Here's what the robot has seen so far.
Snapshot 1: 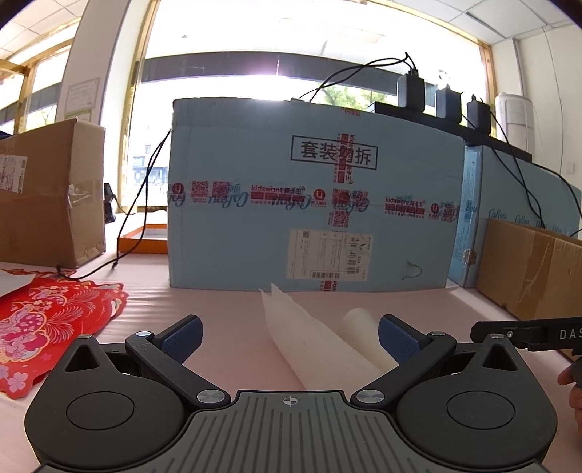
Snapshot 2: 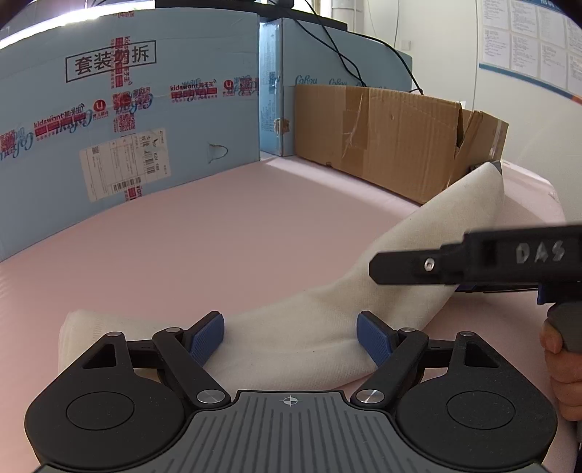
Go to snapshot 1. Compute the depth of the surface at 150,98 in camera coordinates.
2437 millimetres
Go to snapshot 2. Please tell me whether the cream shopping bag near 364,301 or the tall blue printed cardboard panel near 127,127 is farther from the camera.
the tall blue printed cardboard panel
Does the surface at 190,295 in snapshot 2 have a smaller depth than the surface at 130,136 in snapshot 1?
yep
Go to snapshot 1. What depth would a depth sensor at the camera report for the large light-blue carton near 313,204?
381 millimetres
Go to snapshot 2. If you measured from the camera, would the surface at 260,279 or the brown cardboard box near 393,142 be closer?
the surface at 260,279
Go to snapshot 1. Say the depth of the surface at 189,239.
366 millimetres
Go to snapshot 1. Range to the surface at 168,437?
43 millimetres
